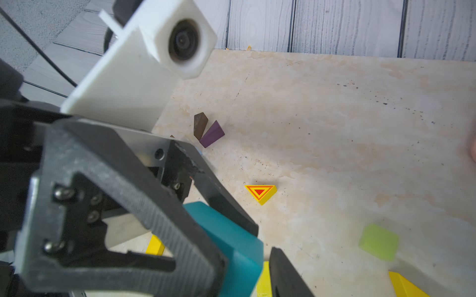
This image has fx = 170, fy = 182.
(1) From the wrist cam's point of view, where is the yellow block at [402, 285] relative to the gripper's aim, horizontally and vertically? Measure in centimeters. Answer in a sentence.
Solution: Pointing the fingers straight at the yellow block at [402, 285] calls for a shift of 18.2cm right and 10.9cm down.
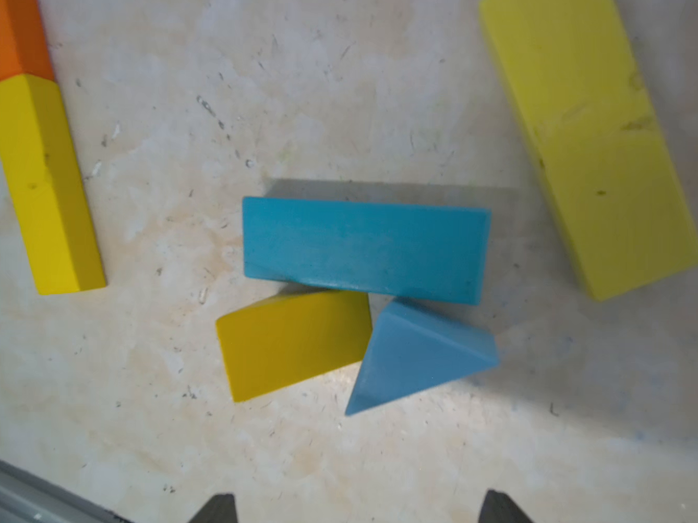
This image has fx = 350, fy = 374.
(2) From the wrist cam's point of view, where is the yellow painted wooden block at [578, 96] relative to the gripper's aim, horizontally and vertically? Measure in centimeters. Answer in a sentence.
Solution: Pointing the fingers straight at the yellow painted wooden block at [578, 96] calls for a shift of 5.8cm right and 9.2cm up.
